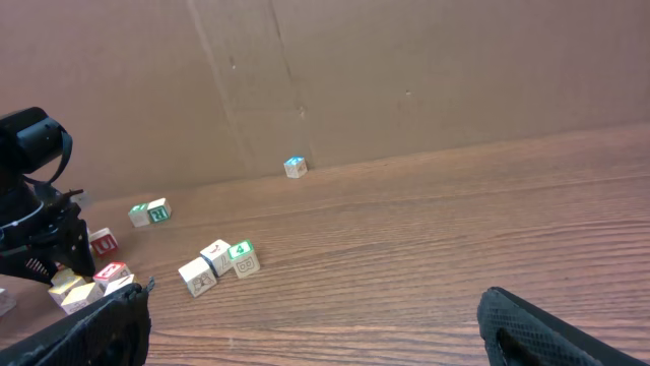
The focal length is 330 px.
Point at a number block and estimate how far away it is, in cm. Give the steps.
Location: (242, 254)
Edge pixels: (238, 244), (251, 274)
Size in the image = √((251 - 238)² + (274 - 244)²) = 33 px
Actual size ≈ 4.0 cm
Distance = focal length × actual size / size in the image = 330 × 4.0 / 33 = 40.0 cm
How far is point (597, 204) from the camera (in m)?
0.369
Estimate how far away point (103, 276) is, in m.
0.422
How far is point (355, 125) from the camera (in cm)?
60.2
